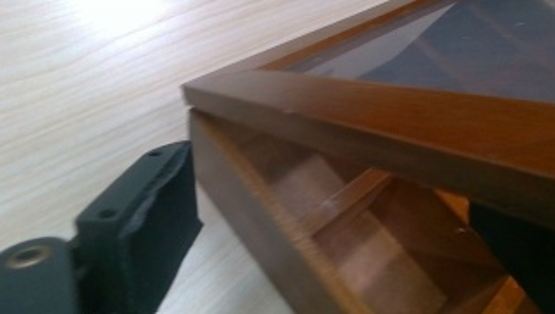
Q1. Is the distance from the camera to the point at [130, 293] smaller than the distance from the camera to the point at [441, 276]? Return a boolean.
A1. True

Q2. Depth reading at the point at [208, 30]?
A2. 25.5 centimeters

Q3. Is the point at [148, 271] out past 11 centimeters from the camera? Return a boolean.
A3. False

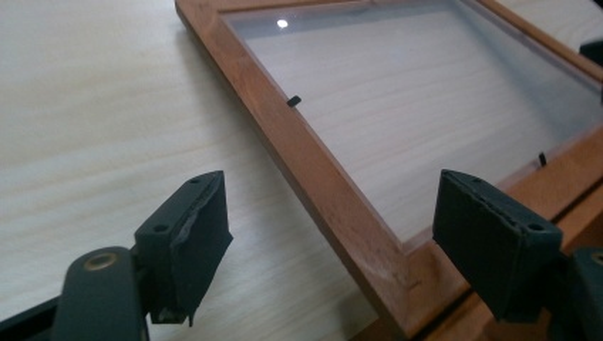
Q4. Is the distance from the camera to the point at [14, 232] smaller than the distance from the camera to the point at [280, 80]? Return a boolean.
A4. True

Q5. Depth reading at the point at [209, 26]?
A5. 16.0 centimeters

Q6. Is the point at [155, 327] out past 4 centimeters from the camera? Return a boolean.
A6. True

